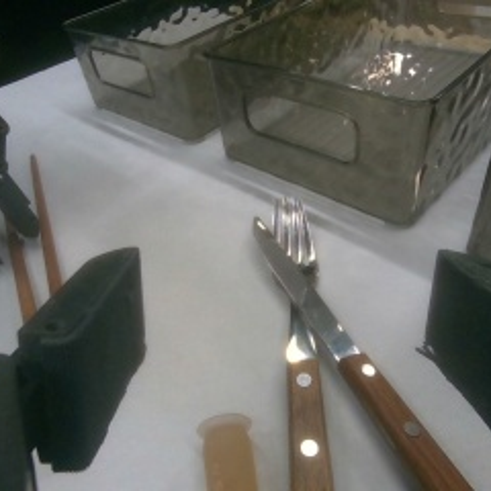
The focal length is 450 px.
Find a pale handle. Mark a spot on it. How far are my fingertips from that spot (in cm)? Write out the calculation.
Where the fingertips would meet: pixel (279, 271), depth ≈ 11.2 cm
Pale handle: pixel (228, 451), depth ≈ 15.8 cm
Forward = object depth - fingertip depth = 15.8 - 11.2 = 4.6 cm
Right of the fingertips ≈ -1.5 cm
Down from the fingertips ≈ 6.7 cm
Total distance = √(forward² + right² + down²) = √(4.6² + (-1.5)² + 6.7²) = 8.3 cm
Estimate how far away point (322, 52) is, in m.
0.38
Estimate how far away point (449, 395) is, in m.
0.18
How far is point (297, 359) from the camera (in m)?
0.19
